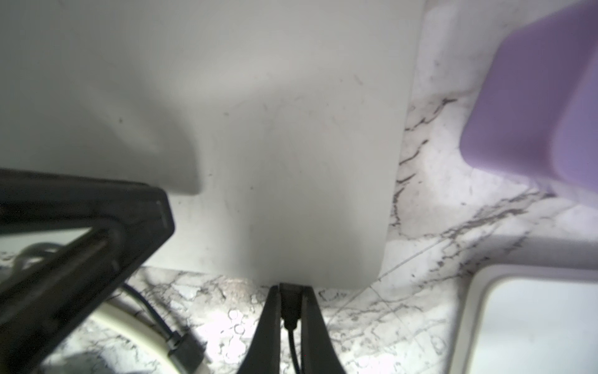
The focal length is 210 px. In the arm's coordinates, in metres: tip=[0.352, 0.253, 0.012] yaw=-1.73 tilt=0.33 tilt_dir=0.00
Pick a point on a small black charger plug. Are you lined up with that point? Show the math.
Small black charger plug: pixel (290, 303)
Spot straight below the gripper: (293, 301)
Offset right in the picture: about 0.000 m
Offset up in the picture: about 0.003 m
Picture right, in the arm's axes = (cos(yaw), sin(yaw)) = (cos(-1.73), sin(-1.73)) = (-0.159, -0.987)
Picture up, in the arm's axes = (-sin(yaw), cos(yaw)) = (0.987, -0.159)
Move = offset right * picture right + offset up * picture up = 0.000 * (-0.159, -0.987) + 0.003 * (0.987, -0.159) = (0.003, 0.000) m
New position = tip + move = (0.352, 0.253) + (0.003, 0.000) = (0.355, 0.253) m
Length of the move = sqrt(0.003^2 + 0.000^2) = 0.003 m
Lined up (within 0.02 m)? 0.003 < 0.02, so yes
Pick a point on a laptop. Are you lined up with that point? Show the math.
Laptop: pixel (258, 97)
Spot straight below the gripper: (293, 301)
Offset right in the picture: about -0.012 m
Offset up in the picture: about 0.080 m
Picture right, in the arm's axes = (cos(yaw), sin(yaw)) = (cos(-1.73), sin(-1.73)) = (-0.159, -0.987)
Picture up, in the arm's axes = (-sin(yaw), cos(yaw)) = (0.987, -0.159)
Move = offset right * picture right + offset up * picture up = -0.012 * (-0.159, -0.987) + 0.080 * (0.987, -0.159) = (0.081, -0.001) m
New position = tip + move = (0.352, 0.253) + (0.081, -0.001) = (0.433, 0.252) m
Length of the move = sqrt(0.081^2 + (-0.001)^2) = 0.081 m
Lined up (within 0.02 m)? 0.081 >= 0.02, so no
